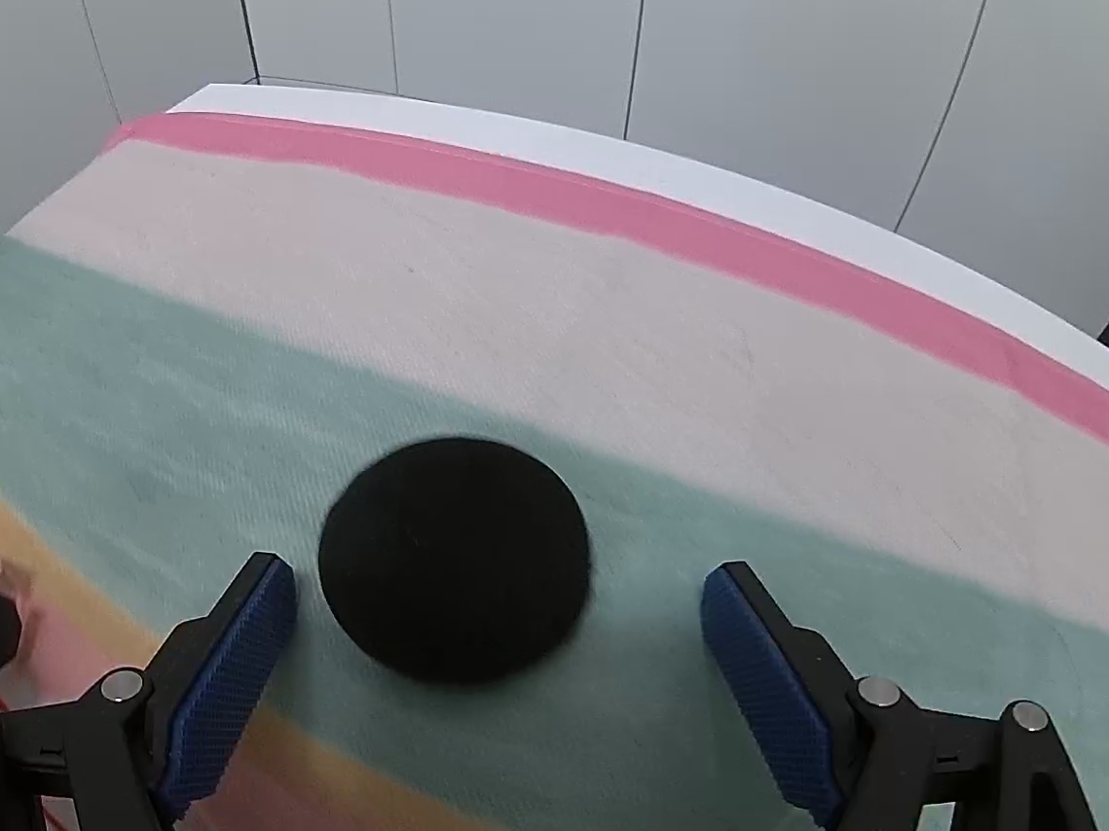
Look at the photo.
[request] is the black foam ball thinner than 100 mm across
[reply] yes
